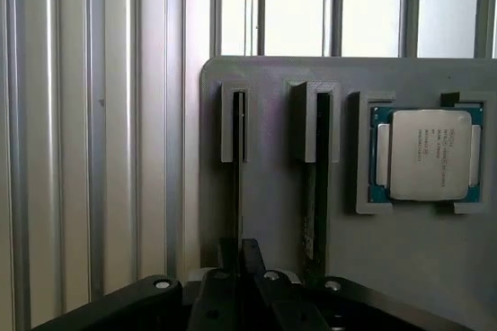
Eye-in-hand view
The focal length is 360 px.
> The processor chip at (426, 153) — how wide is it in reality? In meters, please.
0.038 meters
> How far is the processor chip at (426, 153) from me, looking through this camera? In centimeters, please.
16.1 centimeters
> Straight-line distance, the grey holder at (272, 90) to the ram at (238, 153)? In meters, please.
0.041 meters
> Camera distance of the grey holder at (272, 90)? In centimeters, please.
17.3 centimeters
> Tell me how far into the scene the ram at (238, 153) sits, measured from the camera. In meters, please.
0.152 meters
